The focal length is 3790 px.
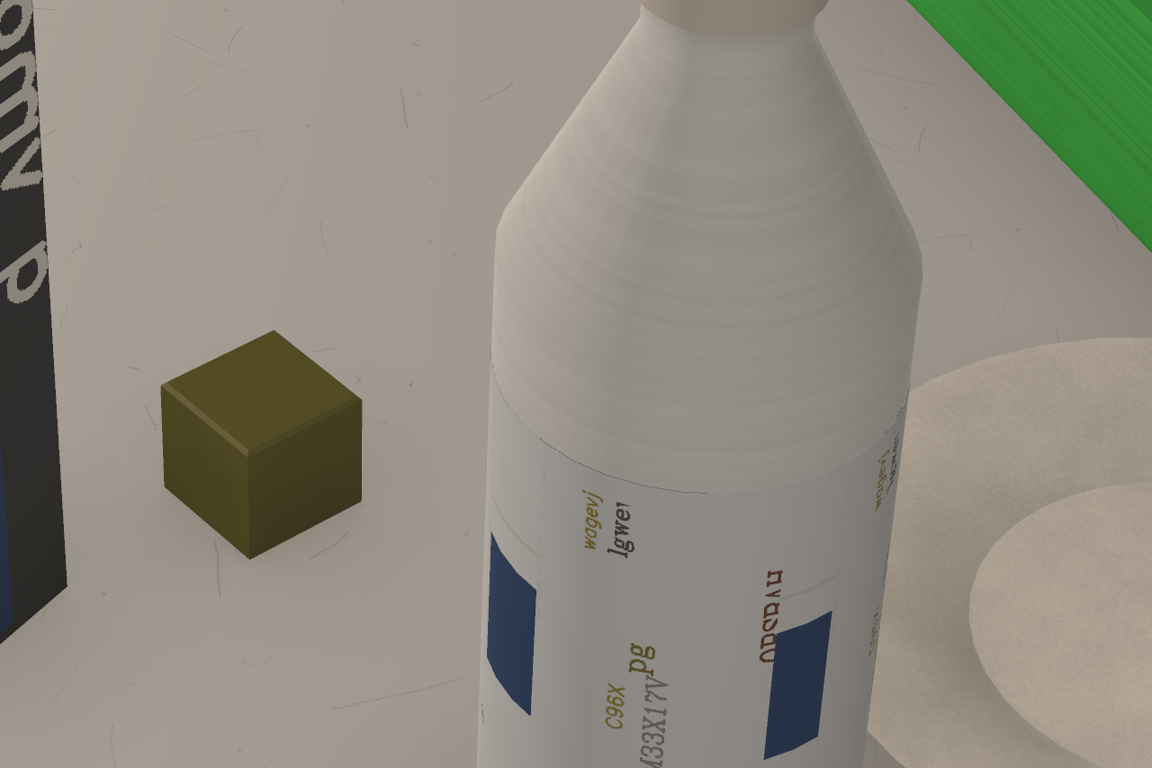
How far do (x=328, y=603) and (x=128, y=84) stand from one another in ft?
0.601

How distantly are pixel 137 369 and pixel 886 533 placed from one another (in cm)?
23.1

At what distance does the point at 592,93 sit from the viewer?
0.574m

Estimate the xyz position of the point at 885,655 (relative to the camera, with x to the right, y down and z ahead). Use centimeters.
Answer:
(5.8, 5.1, 71.7)

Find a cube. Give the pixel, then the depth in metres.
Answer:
[262,443], 0.733 metres

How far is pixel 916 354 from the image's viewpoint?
80.8 centimetres

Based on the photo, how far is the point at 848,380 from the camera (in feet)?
1.883

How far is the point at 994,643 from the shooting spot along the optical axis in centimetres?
73.3

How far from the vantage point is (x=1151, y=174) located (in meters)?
0.831

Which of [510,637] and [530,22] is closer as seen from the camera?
[510,637]

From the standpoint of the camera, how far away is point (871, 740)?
28.20 inches

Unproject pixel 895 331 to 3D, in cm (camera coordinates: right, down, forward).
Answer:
(4.9, -0.8, 57.8)

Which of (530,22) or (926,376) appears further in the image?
(530,22)

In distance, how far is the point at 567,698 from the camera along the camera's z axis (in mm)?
614

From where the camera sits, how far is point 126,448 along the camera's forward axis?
30.45 inches

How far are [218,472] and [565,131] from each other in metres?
0.186

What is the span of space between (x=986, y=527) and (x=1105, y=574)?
0.083 ft

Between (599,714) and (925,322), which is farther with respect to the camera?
(925,322)
